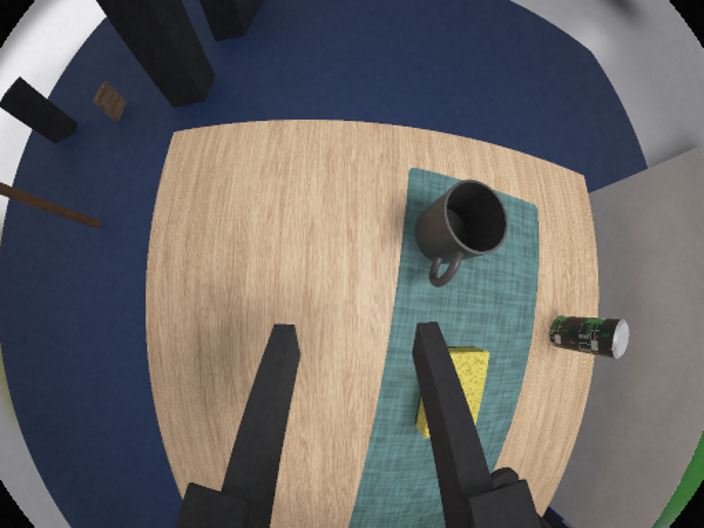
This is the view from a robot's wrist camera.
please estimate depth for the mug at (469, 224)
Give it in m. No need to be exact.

approximately 0.31 m

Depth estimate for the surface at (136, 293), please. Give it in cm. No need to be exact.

approximately 113 cm

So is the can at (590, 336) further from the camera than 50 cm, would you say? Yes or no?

no

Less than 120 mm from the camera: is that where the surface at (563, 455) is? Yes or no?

no

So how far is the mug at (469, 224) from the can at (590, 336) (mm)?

approximately 240 mm

